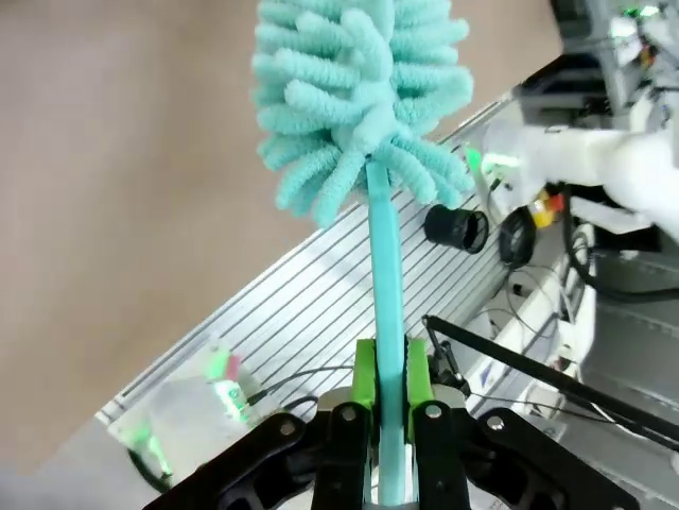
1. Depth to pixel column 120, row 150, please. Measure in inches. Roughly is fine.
12in
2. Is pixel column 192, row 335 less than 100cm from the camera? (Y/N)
Y
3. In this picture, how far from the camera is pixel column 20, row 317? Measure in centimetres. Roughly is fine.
28cm
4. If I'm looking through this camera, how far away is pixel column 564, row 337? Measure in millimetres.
1012mm
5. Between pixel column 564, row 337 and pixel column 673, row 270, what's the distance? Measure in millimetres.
2700mm
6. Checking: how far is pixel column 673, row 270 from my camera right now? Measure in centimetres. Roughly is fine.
248cm
